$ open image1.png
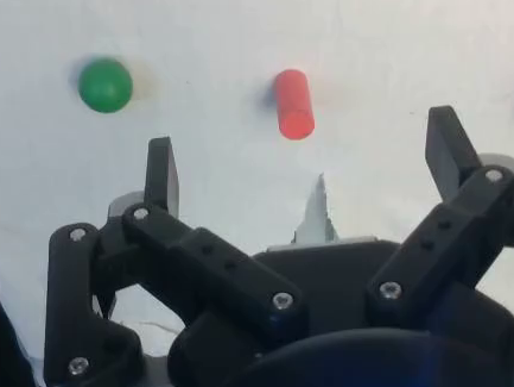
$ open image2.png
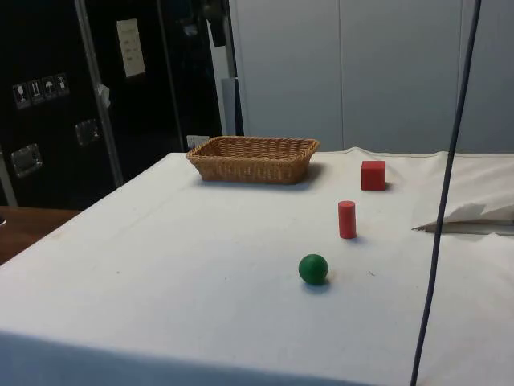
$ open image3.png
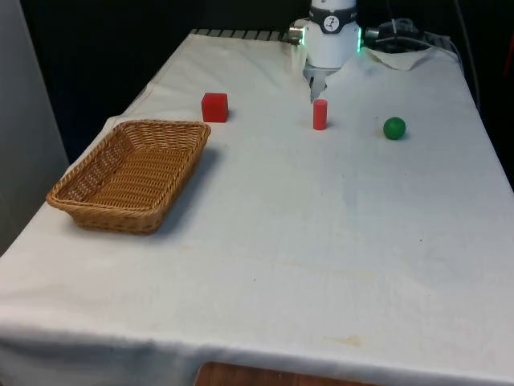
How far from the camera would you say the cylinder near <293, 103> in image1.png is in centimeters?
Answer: 58.6
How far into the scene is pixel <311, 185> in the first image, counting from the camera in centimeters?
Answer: 71.5
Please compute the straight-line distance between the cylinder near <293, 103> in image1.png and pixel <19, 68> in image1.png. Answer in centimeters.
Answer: 23.5
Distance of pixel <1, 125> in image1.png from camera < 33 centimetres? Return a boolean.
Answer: false
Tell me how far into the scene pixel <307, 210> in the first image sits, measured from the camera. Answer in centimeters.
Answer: 73.3
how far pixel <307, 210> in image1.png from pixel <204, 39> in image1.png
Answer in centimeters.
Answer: 21.8
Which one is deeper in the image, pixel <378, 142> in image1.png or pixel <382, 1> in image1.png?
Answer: pixel <378, 142> in image1.png
